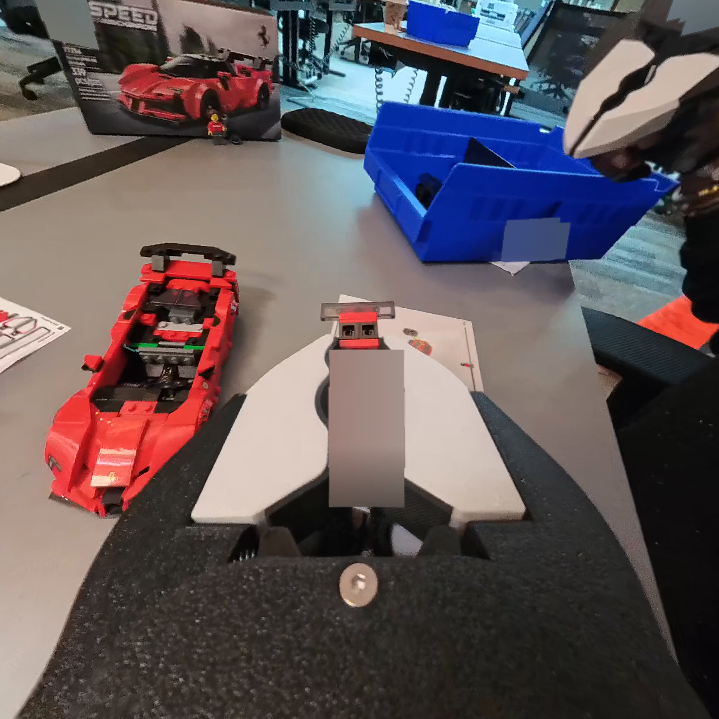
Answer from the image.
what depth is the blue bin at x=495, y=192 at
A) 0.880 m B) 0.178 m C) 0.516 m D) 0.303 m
D
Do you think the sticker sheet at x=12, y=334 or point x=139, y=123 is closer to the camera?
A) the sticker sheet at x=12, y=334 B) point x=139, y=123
A
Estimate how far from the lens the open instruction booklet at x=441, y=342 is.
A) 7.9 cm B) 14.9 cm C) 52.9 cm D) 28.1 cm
D
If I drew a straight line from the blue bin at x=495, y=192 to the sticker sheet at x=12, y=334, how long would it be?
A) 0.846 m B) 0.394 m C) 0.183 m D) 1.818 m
B
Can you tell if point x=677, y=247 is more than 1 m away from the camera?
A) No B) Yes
B
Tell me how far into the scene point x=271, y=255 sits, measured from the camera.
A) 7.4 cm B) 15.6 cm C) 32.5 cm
C
